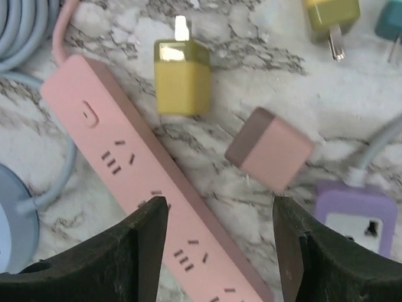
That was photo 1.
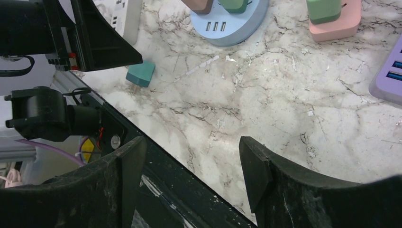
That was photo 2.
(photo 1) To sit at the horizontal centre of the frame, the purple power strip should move left.
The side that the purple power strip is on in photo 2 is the right.
